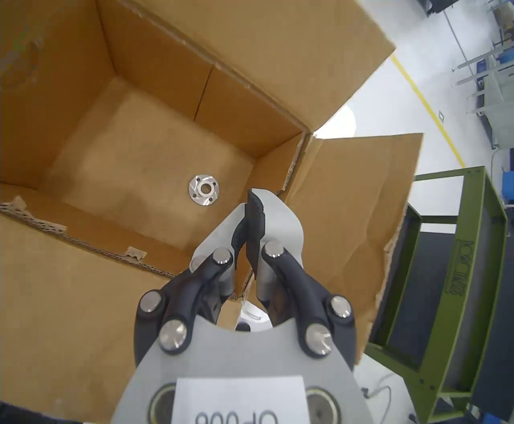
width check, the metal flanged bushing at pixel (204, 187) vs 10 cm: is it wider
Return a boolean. false
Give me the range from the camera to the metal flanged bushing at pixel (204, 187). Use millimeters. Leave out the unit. 351
